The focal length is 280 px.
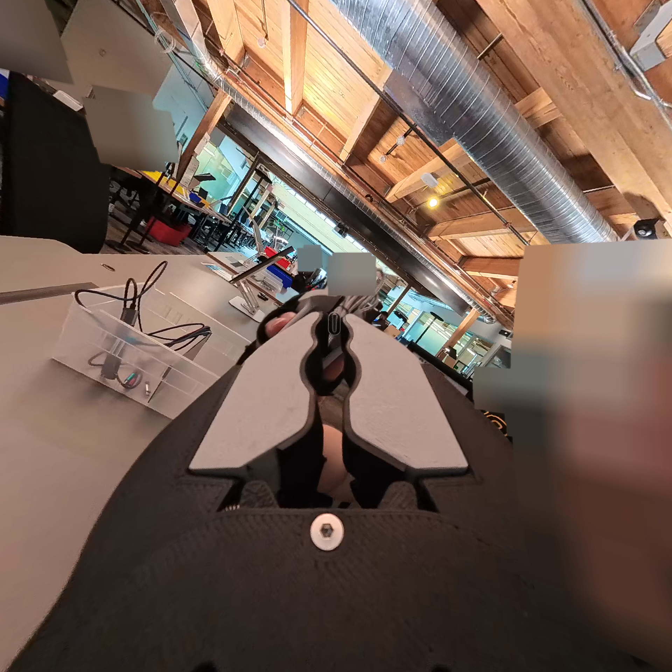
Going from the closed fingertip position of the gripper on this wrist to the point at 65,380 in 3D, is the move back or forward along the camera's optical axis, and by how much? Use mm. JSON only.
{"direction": "forward", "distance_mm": 221}

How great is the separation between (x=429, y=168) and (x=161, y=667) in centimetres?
493.2

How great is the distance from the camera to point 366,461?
2.73 inches

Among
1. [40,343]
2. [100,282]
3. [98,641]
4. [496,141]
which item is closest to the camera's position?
[98,641]

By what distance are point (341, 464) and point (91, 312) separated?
1.375ft

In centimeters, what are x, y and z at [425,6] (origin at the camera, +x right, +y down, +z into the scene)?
(57.0, -211.0, 180.3)

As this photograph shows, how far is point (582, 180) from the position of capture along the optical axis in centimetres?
296.4

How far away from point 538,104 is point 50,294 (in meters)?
3.32

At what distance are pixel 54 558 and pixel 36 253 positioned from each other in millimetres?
621

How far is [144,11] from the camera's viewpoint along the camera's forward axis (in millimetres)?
4553

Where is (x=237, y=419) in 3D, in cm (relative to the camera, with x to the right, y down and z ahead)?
(-2.6, 2.2, 7.6)

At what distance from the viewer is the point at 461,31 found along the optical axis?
8.164 feet

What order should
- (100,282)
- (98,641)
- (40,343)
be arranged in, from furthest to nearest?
(100,282) > (40,343) > (98,641)

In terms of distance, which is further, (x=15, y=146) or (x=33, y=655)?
(x=15, y=146)

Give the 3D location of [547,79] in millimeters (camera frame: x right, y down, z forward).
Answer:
(1372, -1665, 1829)

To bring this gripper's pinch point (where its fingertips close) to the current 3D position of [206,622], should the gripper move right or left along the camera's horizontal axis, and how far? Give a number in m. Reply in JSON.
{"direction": "left", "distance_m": 0.018}

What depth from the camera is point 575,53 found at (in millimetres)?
1683

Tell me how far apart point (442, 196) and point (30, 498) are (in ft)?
19.04

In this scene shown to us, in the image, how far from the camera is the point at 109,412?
0.37 meters

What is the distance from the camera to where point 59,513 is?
248 mm

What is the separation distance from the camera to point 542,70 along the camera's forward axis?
1799mm

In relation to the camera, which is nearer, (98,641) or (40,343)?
(98,641)

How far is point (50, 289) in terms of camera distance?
0.50 m

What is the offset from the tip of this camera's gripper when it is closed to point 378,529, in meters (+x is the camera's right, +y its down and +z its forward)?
(0.008, 0.044, -0.094)

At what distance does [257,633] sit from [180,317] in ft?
2.02

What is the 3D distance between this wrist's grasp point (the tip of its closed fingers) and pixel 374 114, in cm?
531.4

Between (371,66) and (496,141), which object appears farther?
(371,66)
